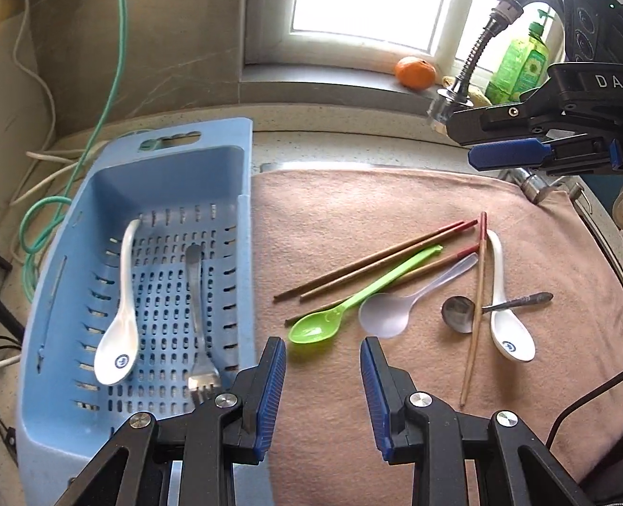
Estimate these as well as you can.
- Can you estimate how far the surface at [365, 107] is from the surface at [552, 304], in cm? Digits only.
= 40.1
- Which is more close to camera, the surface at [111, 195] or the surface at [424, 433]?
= surface at [424, 433]
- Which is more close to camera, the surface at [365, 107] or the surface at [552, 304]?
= surface at [552, 304]
